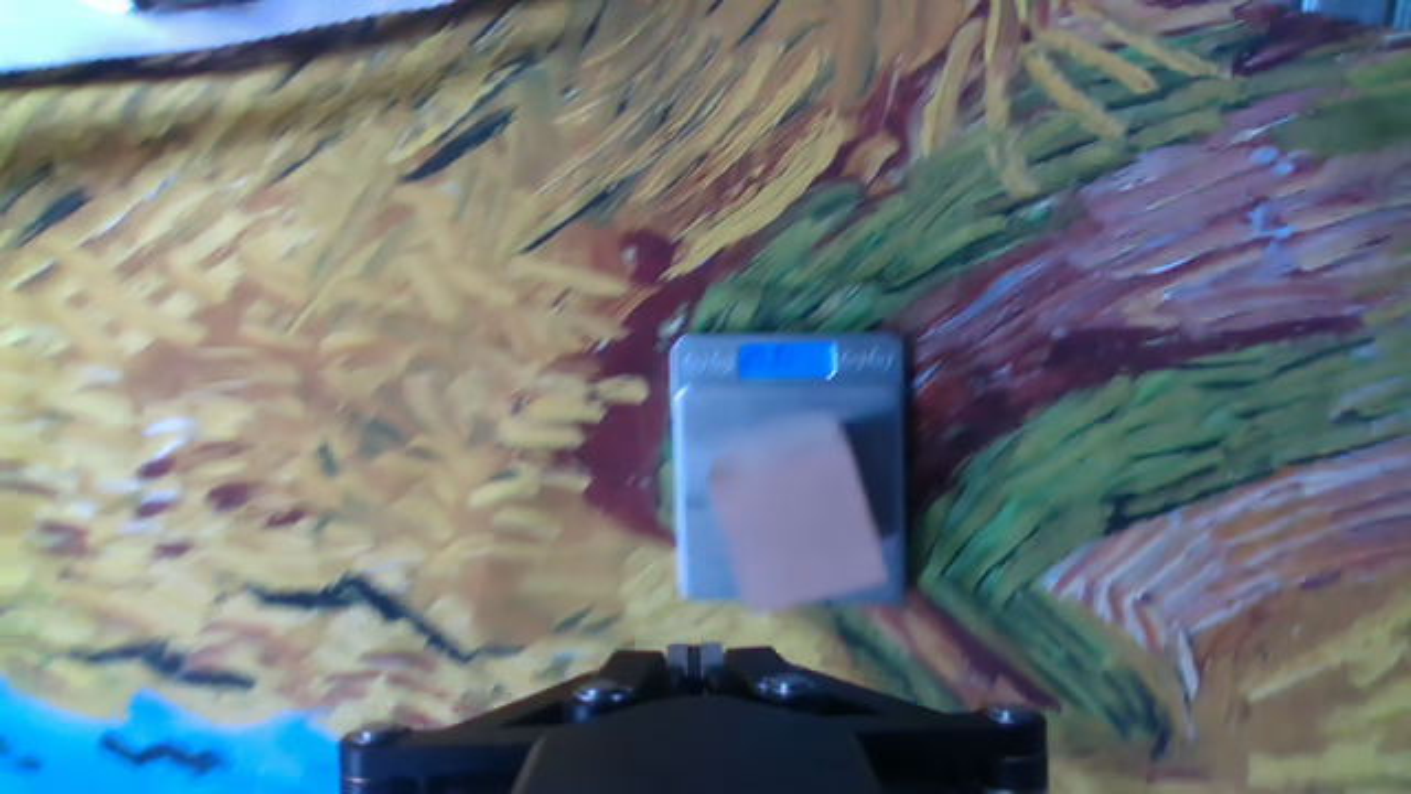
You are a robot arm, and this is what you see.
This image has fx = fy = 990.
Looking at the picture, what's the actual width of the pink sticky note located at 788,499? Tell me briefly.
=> It measures about 64 mm.
